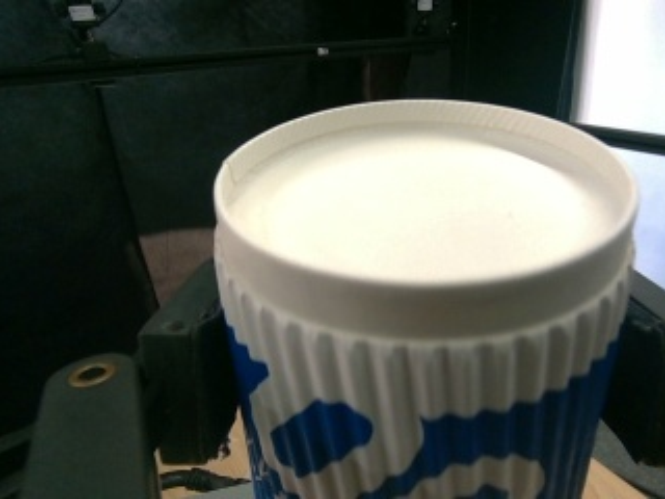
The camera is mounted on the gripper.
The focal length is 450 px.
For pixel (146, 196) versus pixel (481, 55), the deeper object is pixel (481, 55).
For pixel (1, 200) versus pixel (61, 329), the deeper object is pixel (61, 329).
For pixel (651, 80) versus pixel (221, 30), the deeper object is pixel (651, 80).
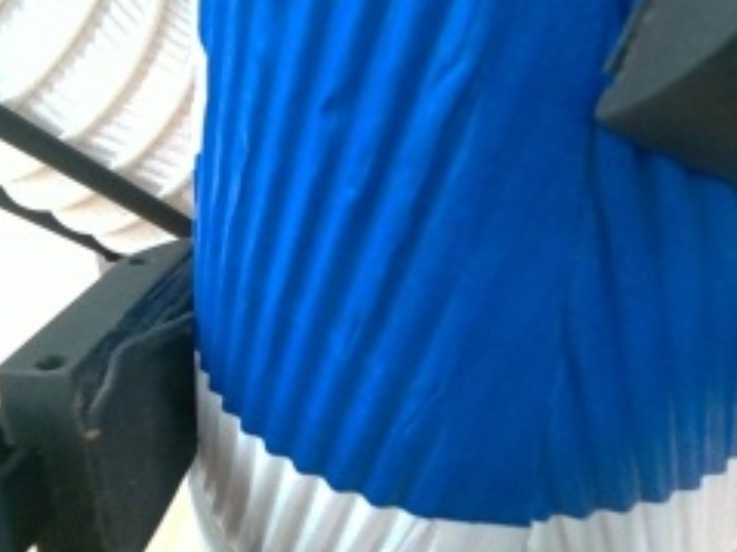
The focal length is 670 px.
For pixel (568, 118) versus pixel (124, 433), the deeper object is pixel (124, 433).
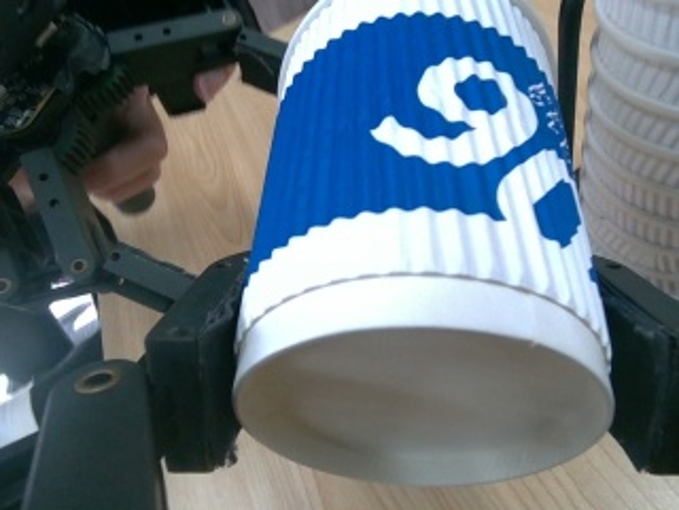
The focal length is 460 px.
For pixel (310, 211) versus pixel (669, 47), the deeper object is pixel (669, 47).
